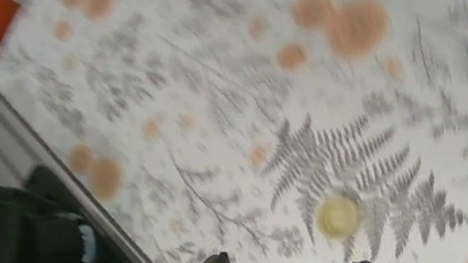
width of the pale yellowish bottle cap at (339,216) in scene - 1.2 inches
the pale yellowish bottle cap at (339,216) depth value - 15.2 inches
